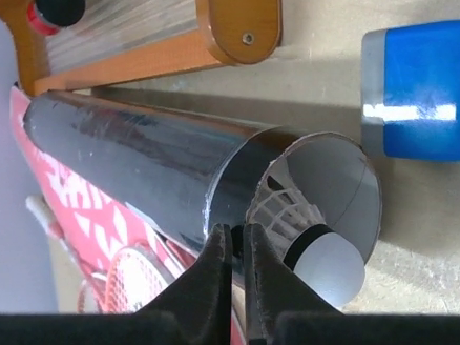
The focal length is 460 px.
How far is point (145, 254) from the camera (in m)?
0.361
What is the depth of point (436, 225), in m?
0.169
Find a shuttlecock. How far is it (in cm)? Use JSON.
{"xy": [320, 256], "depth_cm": 14.8}
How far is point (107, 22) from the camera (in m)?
0.386
